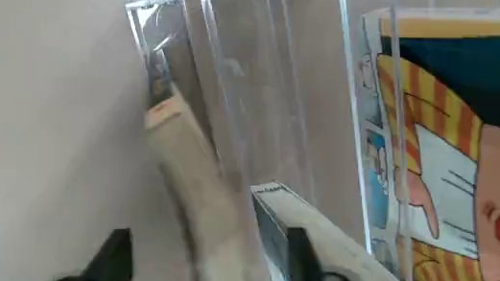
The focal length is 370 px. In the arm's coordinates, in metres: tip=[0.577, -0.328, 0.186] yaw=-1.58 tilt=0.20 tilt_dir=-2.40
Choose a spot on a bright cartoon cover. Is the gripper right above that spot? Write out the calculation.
Bright cartoon cover: pixel (468, 63)
Going straight down, the gripper lands at: (202, 163)
Error right in the image: about 0.071 m
Error up in the image: about 0.078 m
Image right, in the arm's axes = (cos(yaw), sin(yaw)) = (cos(-1.58), sin(-1.58)) = (-0.009, -1.000)
Image up, in the arm's axes = (-sin(yaw), cos(yaw)) = (1.000, -0.009)
Move = error right * image right + error up * image up = 0.071 * (-0.009, -1.000) + 0.078 * (1.000, -0.009) = (0.077, -0.072) m
Goal = tip + move = (0.577, -0.328) + (0.077, -0.072) = (0.654, -0.400) m
Distance to move = sqrt(0.077^2 + (-0.072)^2) = 0.105 m
Lined up (within 0.02 m)? 0.105 >= 0.02, so no
